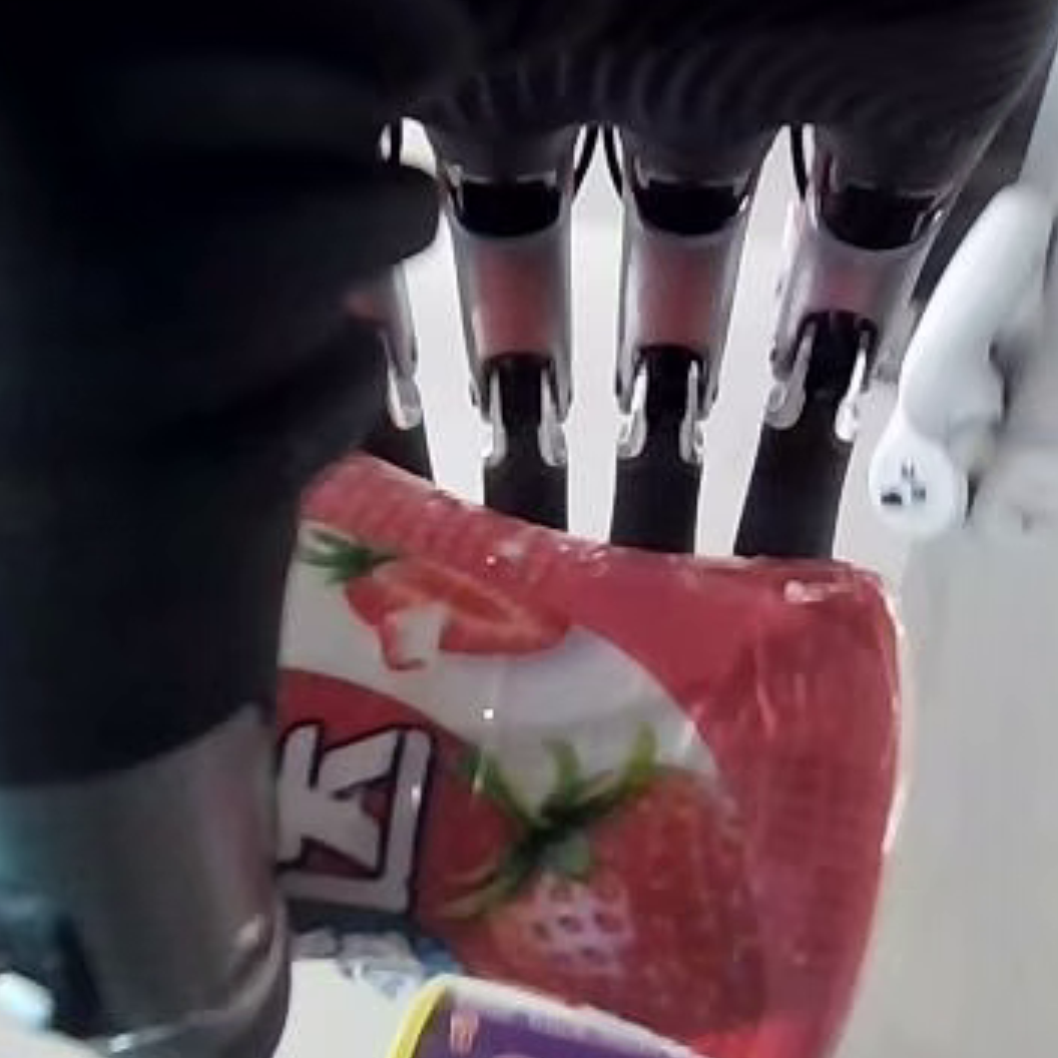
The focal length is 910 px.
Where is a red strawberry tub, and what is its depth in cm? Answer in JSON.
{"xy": [587, 770], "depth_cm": 8.8}
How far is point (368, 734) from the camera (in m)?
0.091
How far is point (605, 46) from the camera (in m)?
0.074
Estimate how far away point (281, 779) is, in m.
0.090
